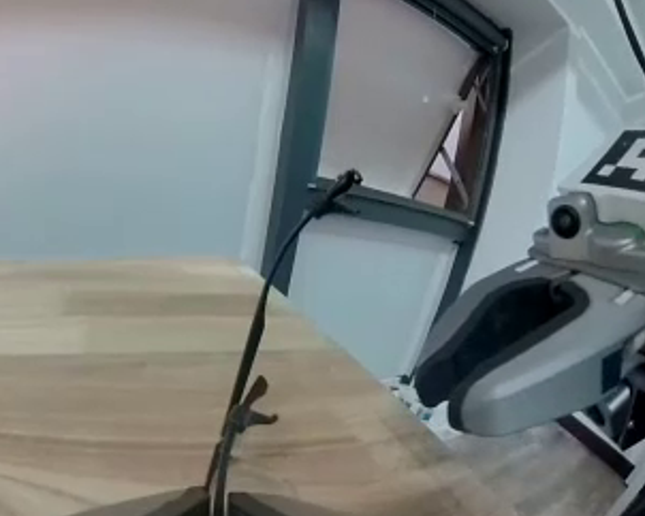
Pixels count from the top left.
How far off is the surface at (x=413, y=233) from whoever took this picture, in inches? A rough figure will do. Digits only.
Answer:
54
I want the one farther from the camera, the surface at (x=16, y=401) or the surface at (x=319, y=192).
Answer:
surface at (x=319, y=192)
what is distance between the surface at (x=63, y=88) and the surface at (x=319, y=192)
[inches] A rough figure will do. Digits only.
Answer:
31
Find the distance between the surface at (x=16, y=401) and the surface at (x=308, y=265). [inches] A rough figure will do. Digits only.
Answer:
40
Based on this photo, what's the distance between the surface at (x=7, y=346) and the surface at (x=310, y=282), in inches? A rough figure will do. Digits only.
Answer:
40
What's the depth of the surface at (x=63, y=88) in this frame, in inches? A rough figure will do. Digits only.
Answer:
26
